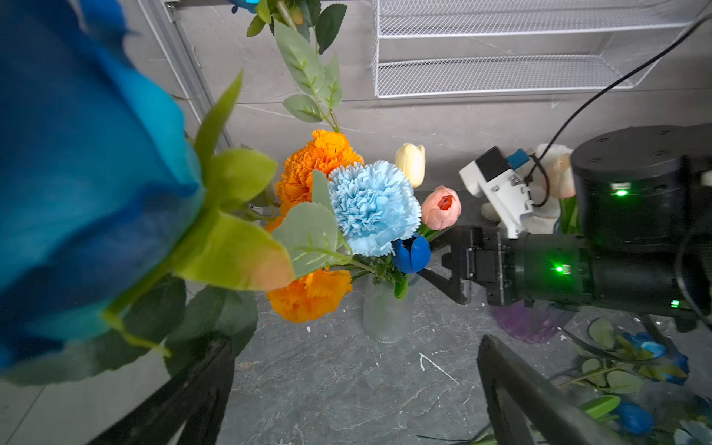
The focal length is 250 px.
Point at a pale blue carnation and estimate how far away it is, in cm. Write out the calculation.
Position in the image: (371, 207)
Opposite edges: (364, 165), (390, 253)
Apparent span = sqrt((390 - 364)**2 + (253 - 165)**2) = 92 px
Physical span ~ 6.1 cm
Distance from the camera = focal length * physical span / apparent span = 250 * 6.1 / 92 = 16.6 cm
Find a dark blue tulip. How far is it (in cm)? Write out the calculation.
Position in the image: (411, 254)
Opposite edges: (393, 261), (430, 248)
Apparent span = sqrt((430 - 393)**2 + (261 - 248)**2) = 39 px
Physical span ~ 3.6 cm
Distance from the camera = focal length * physical span / apparent span = 250 * 3.6 / 39 = 23.1 cm
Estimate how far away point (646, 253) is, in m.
0.17
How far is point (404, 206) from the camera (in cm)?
16.7
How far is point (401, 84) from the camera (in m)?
0.43
